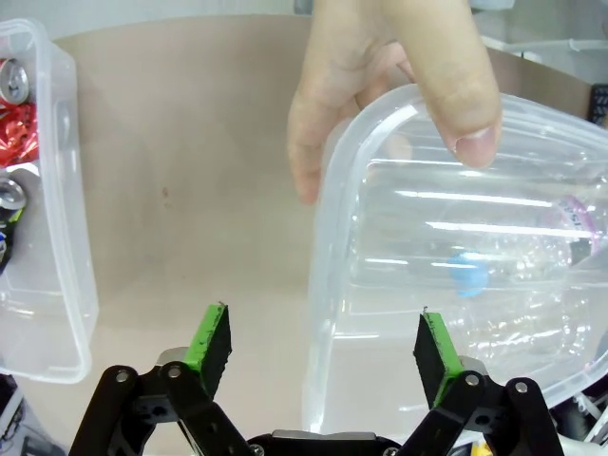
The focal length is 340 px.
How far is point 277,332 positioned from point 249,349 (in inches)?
1.67

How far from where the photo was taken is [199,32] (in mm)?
276

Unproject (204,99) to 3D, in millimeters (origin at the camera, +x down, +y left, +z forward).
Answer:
(-126, 93, 298)

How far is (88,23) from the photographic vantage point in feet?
0.845

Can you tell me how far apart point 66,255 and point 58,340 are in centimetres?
21.5

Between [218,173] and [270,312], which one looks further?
[270,312]

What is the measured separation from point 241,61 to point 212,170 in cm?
10.9

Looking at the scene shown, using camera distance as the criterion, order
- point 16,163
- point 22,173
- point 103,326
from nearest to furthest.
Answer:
point 16,163 < point 22,173 < point 103,326

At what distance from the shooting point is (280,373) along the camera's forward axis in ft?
1.372

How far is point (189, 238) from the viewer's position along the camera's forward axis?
34.1 cm

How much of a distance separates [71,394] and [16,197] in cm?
30.0

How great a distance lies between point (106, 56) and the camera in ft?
0.872

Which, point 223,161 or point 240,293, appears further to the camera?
point 240,293

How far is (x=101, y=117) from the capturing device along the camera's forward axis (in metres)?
0.285

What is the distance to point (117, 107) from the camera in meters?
0.285

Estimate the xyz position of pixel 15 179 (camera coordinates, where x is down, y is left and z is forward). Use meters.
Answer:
(-0.060, 0.318, 0.281)

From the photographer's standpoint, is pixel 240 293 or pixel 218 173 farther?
pixel 240 293

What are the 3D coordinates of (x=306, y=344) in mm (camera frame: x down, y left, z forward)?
(137, -3, 408)

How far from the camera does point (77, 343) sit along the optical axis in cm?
25.2

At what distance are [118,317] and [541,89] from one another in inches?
23.51

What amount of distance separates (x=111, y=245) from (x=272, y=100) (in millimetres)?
224

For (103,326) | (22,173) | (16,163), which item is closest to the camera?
(16,163)

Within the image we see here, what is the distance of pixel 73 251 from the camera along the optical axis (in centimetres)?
31.4
